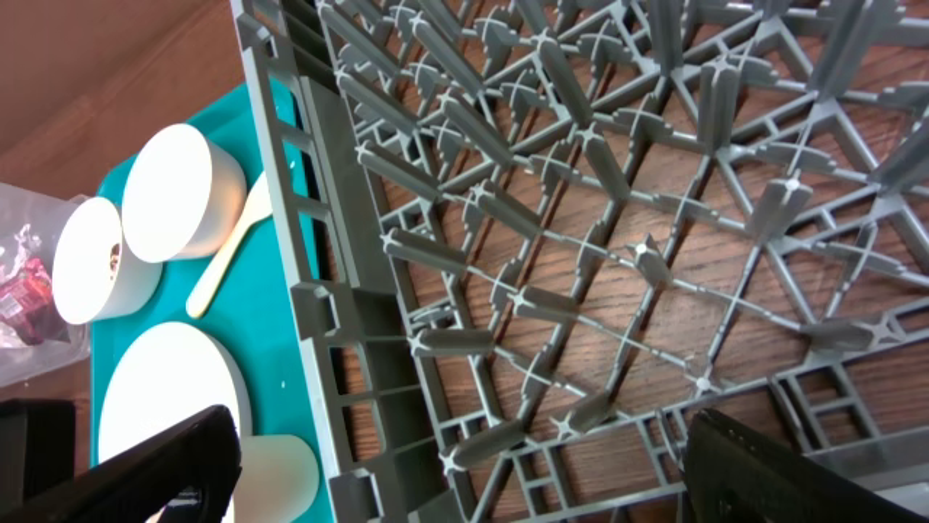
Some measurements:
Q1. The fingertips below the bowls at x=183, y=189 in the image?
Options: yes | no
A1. yes

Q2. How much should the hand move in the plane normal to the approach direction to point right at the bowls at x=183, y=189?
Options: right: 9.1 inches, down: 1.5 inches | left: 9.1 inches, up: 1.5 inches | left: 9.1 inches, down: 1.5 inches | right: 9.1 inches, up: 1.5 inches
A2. left: 9.1 inches, down: 1.5 inches

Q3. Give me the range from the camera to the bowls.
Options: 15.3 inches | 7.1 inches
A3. 15.3 inches

